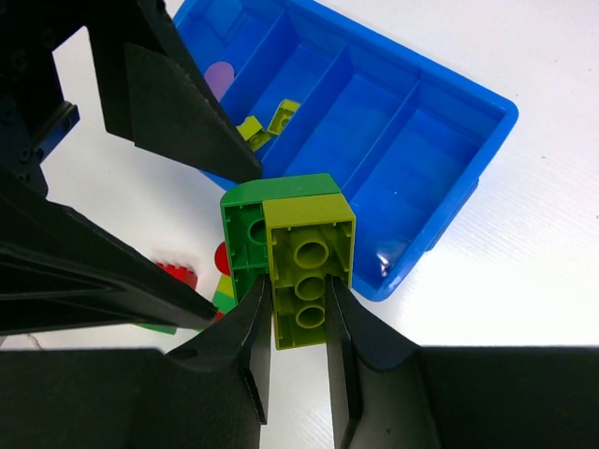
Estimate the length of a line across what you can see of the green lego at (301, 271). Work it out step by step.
Actual size ≈ 3.0 cm
Edges: (271, 274), (351, 267)
Size in pixels = √((351 − 271)² + (274 − 267)²) = 80 px
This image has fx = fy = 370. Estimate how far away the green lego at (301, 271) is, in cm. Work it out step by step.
Distance = focal length × actual size ÷ size in pixels = 370 × 3.0 ÷ 80 = 13.9 cm
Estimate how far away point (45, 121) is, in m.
0.143
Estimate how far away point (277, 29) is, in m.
0.390
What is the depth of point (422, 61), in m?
0.316
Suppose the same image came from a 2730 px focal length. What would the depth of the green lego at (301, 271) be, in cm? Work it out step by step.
Distance = focal length × actual size ÷ size in pixels = 2730 × 3.0 ÷ 80 = 102.4 cm
